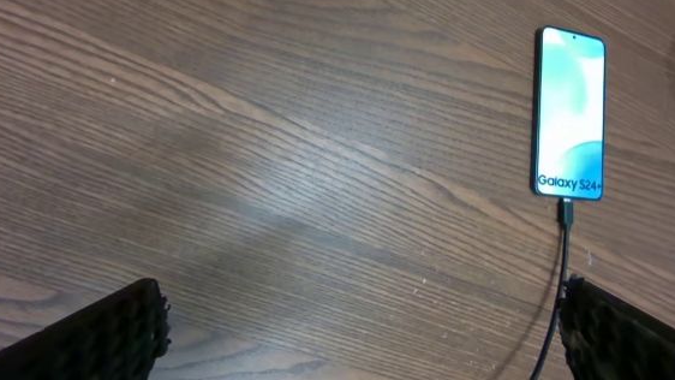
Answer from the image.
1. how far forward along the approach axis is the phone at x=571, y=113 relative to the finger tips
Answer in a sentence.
The forward distance from the fingertips along the tool axis to the phone at x=571, y=113 is 27.4 cm.
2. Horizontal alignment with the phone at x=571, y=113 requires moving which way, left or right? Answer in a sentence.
The lateral correction needed for the phone at x=571, y=113 is to the right.
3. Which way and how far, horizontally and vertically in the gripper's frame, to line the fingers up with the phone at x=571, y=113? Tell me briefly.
Go 20.3 cm right and 4.4 cm down.
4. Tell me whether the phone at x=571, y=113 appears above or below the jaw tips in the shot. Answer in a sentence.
In the shot, the phone at x=571, y=113 is above the jaw tips.
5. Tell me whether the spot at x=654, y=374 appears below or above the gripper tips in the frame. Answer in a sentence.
The spot at x=654, y=374 appears below the gripper tips in the frame.
